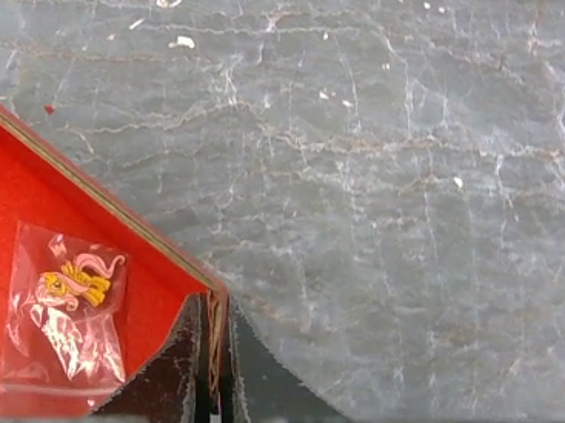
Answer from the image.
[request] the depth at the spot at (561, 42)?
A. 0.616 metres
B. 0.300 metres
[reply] B
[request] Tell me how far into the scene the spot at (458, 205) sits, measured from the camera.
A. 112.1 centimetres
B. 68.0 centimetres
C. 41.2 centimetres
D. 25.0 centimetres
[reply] D
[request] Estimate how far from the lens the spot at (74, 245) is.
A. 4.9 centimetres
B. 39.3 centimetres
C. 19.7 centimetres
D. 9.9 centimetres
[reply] C
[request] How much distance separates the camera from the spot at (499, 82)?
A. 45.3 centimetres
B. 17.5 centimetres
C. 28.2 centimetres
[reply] C
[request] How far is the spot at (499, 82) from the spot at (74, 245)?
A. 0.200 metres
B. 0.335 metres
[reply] A
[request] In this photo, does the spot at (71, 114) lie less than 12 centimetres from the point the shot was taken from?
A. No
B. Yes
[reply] A
